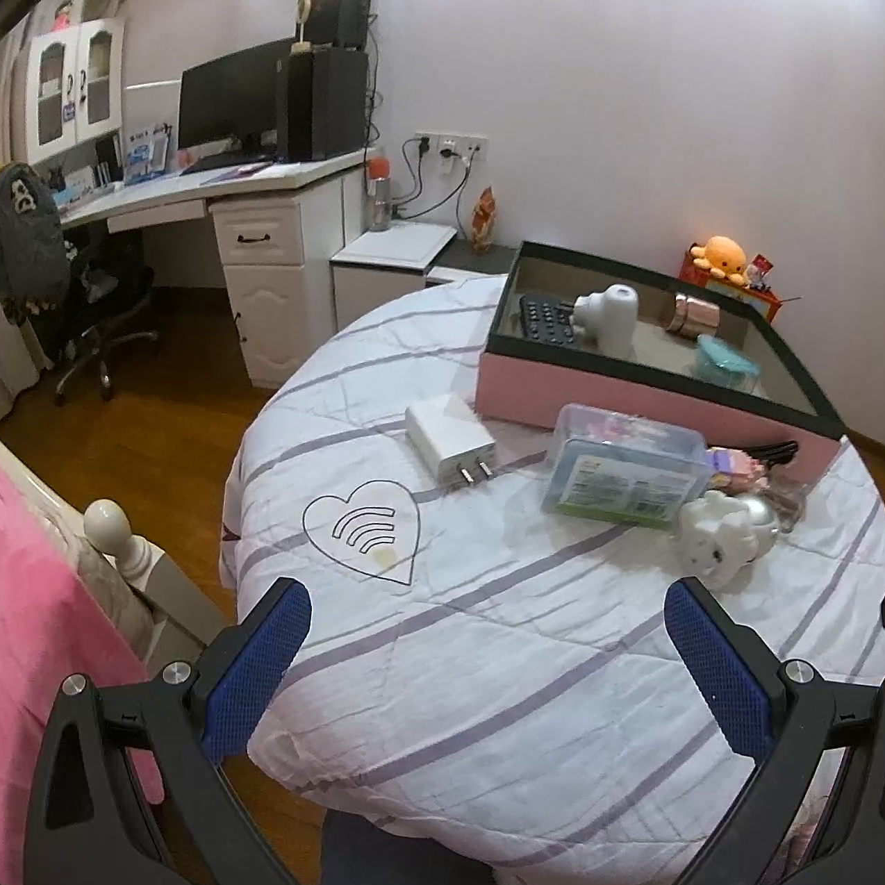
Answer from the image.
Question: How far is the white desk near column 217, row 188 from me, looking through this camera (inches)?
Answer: About 32.2 in

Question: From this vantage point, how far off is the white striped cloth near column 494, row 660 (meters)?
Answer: About 0.183 m

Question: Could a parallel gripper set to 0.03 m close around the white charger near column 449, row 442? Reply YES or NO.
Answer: NO

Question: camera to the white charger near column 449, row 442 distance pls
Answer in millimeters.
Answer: About 251 mm

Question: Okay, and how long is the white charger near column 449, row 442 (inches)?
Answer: About 2.5 in

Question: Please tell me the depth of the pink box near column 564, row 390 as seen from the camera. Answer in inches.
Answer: About 10.5 in

